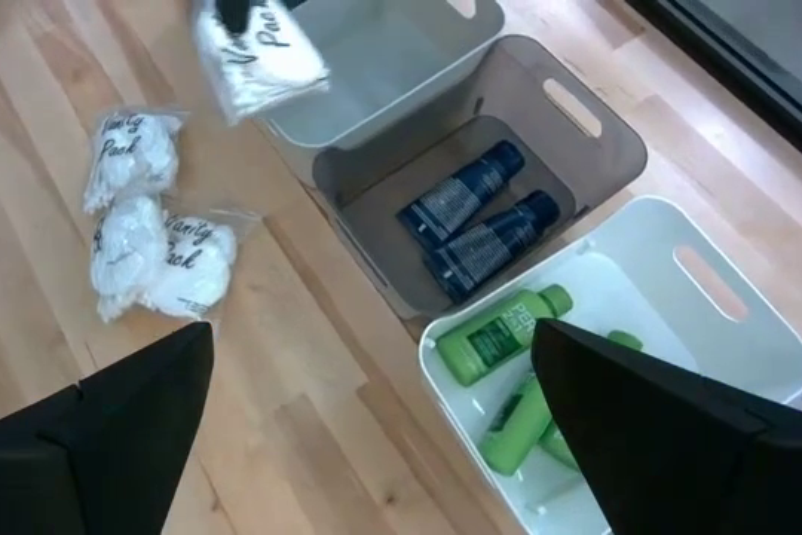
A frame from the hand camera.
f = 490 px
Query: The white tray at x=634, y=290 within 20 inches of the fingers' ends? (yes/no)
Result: yes
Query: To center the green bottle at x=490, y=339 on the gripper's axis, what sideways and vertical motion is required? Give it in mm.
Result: Move 93 millimeters to the right and 107 millimeters down.
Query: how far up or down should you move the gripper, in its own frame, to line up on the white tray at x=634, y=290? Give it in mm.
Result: For the arm to point straight at the white tray at x=634, y=290, its up/down shift in gripper coordinates is 90 millimeters down.
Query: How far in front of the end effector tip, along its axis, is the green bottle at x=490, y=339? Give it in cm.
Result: It's 19.6 centimeters.
